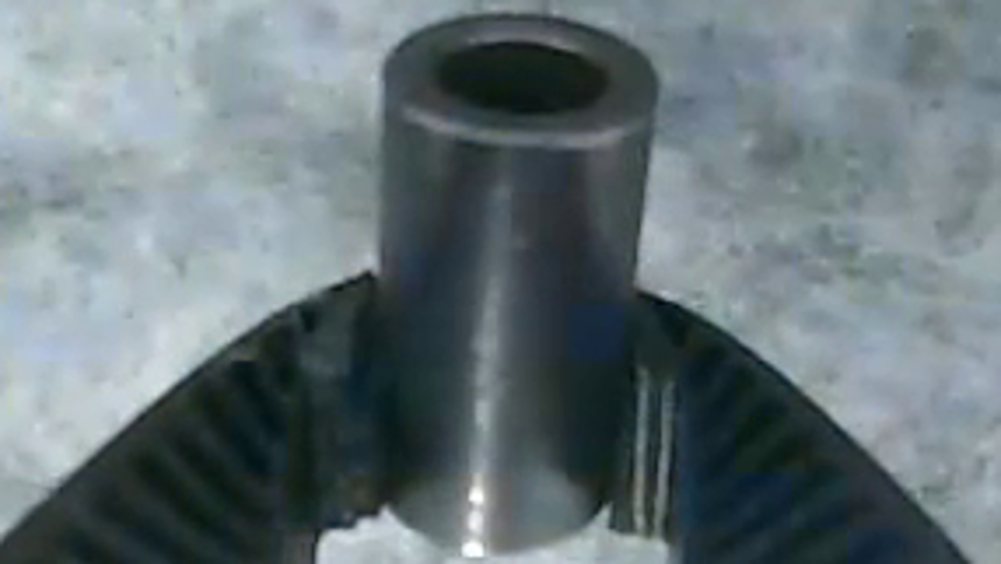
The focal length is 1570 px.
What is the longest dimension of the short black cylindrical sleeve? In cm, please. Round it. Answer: 4 centimetres.
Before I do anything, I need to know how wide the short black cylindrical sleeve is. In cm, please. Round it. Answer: 2 centimetres.
